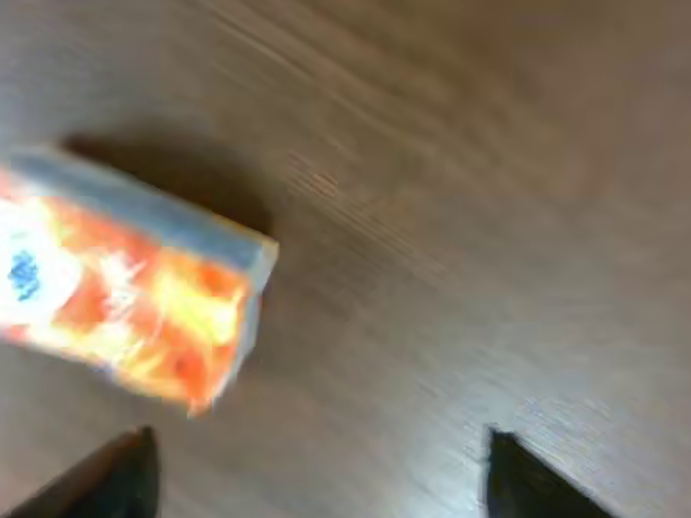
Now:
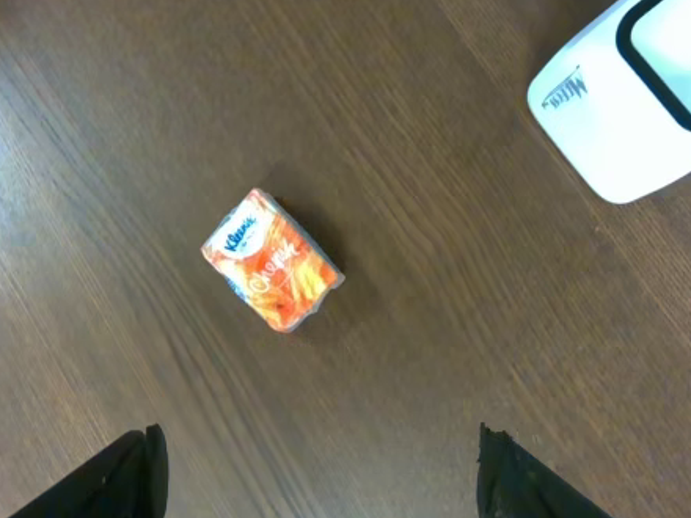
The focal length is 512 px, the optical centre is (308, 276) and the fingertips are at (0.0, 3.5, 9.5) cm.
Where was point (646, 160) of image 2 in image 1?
out of view
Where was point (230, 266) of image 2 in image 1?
[46, 331]
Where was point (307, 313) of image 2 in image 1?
[234, 363]
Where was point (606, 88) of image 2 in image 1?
out of view
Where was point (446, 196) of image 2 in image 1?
out of view
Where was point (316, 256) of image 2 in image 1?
[181, 252]
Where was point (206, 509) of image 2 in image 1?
out of view
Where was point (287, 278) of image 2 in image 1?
[161, 310]
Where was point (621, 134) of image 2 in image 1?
out of view
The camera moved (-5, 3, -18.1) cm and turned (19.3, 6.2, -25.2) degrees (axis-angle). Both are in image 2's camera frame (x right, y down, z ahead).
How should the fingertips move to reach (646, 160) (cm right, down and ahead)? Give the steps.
Same point in image 1: out of view, so can't triangulate
Depth ~ 25.5 cm
Right of the camera ~ 17.1 cm
Down from the camera ~ -5.9 cm
Offset = (right, down, depth) - fingertips = (17.1, -5.9, 25.5) - (0.0, 3.5, 9.5) = (17.1, -9.4, 16.0) cm
Between the fingers? no
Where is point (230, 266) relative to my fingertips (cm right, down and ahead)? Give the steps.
Same point in image 1: (46, 331)
Lens distortion: small
Corrected for the turn = (46, 331) rotated by (-19.3, -6.2, 25.2) degrees = (-84, 371)
Disparity in x = -84 - 230 = -314 px
Pixels from centre = -84 - 308 = -392 px
Depth = (focal length * move right - pixels from centre * move ahead) / disparity = (512 * (-5) - (-392) * (-18.1)) / (-314) = (-2560 - 7095.2) / (-314) = -9655.2 / (-314) = 30.7 cm
Right of the camera = (x - centre x) * depth / focal length = (230 - 308) * 30.7 / 512 = -4.7 cm
Down from the camera = (y - centre y) * depth / focal length = (266 - 276) * 30.7 / 512 = -0.6 cm
Offset = (right, down, depth) - fingertips = (-4.7, -0.6, 30.7) - (0.0, 3.5, 9.5) = (-4.7, -4.1, 21.2) cm
Between the fingers? no
